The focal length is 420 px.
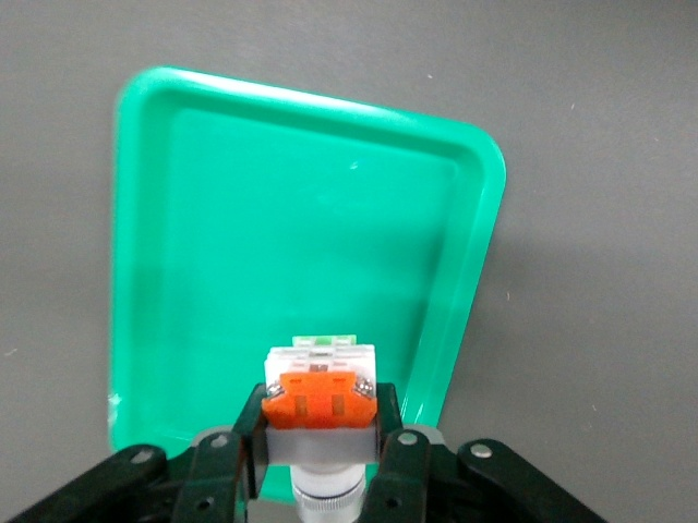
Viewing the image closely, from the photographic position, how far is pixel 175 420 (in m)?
0.379

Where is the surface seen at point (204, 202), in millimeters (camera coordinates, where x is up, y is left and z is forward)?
(49, 113, 323)

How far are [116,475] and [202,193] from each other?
0.823ft

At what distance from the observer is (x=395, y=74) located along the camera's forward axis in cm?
29.5

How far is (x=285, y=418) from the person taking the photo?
5.38 inches

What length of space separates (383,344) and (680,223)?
0.803 ft

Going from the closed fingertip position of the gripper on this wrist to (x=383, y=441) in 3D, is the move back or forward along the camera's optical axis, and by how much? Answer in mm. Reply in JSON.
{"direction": "back", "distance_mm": 41}

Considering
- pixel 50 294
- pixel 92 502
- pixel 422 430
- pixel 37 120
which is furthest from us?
pixel 50 294

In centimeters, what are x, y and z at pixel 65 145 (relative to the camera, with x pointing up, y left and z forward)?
(9.1, 21.6, 31.5)

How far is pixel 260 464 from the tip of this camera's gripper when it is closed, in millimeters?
36

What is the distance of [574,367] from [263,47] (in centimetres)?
35.0

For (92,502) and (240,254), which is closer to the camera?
(92,502)

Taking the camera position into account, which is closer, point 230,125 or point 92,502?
point 92,502

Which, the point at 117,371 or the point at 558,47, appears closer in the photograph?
the point at 558,47

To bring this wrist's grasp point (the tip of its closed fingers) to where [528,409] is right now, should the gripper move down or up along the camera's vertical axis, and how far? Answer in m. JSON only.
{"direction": "down", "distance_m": 0.062}

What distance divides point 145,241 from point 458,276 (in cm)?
23.3

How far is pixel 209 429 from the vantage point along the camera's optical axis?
133 millimetres

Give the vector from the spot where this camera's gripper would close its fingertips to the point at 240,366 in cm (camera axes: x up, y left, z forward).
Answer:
(-2.4, 8.6, 19.8)

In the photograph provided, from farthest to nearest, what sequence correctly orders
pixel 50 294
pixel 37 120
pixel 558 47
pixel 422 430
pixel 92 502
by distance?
pixel 50 294
pixel 37 120
pixel 558 47
pixel 422 430
pixel 92 502

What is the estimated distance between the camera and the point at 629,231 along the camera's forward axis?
0.319 metres

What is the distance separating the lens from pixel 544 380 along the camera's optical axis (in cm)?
35.8

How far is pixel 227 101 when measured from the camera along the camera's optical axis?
28.7 cm

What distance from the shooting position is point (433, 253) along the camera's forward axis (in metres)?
0.329

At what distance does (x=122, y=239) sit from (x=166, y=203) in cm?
4.1

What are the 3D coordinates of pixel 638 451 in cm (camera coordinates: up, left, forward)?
(-16.6, -25.6, 37.4)

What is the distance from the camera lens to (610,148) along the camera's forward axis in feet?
0.994

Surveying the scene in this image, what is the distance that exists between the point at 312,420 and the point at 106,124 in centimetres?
28.8
